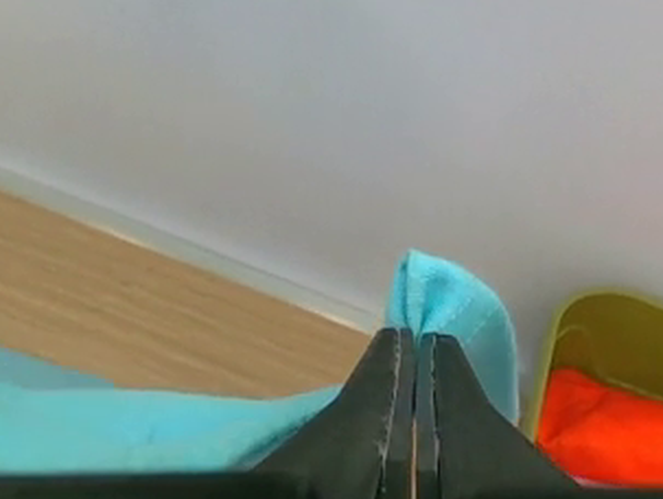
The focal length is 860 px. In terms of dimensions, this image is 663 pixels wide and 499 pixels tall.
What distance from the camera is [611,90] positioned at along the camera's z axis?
647 mm

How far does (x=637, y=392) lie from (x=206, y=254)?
1.484 feet

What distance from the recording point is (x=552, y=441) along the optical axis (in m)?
0.674

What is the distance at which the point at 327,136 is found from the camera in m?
0.771

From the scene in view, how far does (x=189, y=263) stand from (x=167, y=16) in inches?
10.00

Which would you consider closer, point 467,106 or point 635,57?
point 635,57

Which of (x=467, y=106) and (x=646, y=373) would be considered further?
(x=646, y=373)

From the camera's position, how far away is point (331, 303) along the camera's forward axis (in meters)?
0.893

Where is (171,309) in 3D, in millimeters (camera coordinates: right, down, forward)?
(-150, 57, 842)

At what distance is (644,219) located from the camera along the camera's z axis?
712 mm

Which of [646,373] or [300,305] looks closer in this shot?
[646,373]

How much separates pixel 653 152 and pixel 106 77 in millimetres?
493

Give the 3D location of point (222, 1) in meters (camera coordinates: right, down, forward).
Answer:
(-0.089, -0.205, 0.718)

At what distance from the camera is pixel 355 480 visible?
0.267ft

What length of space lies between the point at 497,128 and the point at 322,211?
0.203 meters

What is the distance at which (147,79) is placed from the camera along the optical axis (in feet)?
2.619

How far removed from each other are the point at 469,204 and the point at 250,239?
24.1cm

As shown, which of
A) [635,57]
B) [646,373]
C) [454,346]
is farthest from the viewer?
[646,373]

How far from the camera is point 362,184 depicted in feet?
2.602

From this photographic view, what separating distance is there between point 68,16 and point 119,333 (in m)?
0.287

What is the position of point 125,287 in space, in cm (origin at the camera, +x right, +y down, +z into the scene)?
(-19.5, 3.6, 85.0)

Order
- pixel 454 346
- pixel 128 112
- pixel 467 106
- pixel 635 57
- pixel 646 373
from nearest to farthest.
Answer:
pixel 454 346, pixel 635 57, pixel 467 106, pixel 646 373, pixel 128 112

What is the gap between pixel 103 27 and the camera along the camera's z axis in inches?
30.58
